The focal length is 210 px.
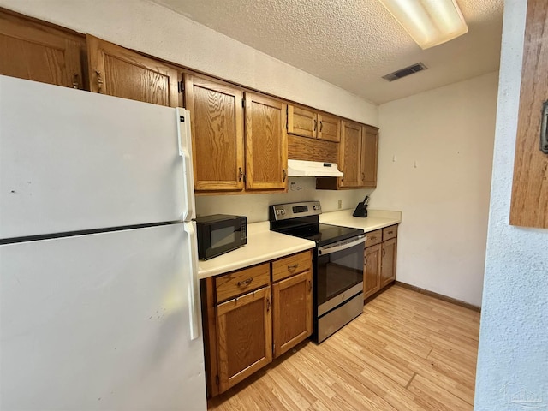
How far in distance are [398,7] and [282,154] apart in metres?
1.18

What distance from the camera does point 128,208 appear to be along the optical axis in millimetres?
881

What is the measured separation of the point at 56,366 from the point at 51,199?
0.61 metres

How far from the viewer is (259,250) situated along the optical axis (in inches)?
62.1

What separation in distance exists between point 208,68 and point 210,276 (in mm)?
1397

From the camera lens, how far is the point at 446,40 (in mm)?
1540

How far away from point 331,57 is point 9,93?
201cm

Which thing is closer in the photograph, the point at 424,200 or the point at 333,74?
the point at 333,74

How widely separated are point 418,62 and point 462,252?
2.03 metres

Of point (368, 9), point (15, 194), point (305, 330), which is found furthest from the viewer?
point (305, 330)

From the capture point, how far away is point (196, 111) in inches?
56.0

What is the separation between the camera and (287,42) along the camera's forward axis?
5.38ft

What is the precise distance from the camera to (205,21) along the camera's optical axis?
143cm

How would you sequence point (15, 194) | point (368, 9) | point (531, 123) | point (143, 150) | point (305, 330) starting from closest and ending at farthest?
1. point (531, 123)
2. point (15, 194)
3. point (143, 150)
4. point (368, 9)
5. point (305, 330)

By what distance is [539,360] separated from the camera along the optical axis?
51 cm

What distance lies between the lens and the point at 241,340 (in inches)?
56.2

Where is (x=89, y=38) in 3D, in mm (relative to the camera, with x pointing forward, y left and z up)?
(1067, 921, 836)

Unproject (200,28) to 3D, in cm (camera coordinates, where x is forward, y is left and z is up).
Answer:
(145, 50, 120)

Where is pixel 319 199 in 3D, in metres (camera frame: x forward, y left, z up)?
(2.74, -0.59, 0.08)

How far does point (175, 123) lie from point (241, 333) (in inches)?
52.0

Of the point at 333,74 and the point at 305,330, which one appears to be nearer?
the point at 305,330

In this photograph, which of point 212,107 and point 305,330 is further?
point 305,330

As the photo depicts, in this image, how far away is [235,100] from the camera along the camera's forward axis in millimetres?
1610
